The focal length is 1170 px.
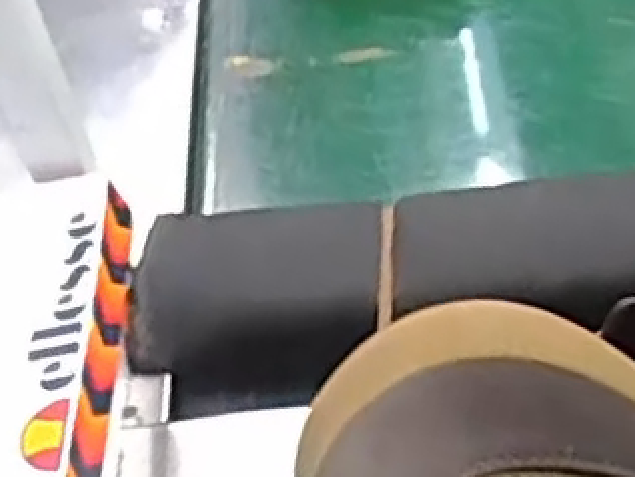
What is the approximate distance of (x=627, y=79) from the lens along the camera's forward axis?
1099 mm

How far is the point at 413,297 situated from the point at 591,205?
0.532 feet

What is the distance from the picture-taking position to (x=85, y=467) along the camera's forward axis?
72.0cm

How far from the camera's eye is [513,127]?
110.8 centimetres

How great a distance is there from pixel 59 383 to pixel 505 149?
52.4cm

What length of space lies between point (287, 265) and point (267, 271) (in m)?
0.016

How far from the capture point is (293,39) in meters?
1.227

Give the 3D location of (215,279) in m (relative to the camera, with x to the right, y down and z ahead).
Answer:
(-0.080, 0.033, 0.929)

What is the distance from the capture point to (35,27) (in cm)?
81.9

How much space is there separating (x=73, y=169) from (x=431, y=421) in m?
0.720

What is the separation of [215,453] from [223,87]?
486mm

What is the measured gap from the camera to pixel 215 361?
898mm

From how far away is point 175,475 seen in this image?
828mm

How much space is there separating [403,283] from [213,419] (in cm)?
17.4

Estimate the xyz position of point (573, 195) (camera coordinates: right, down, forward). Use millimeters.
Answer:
(204, -34, 912)

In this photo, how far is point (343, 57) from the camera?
1.218 meters

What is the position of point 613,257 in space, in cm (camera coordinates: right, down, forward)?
(23.2, 1.5, 89.6)

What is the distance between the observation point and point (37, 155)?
884mm
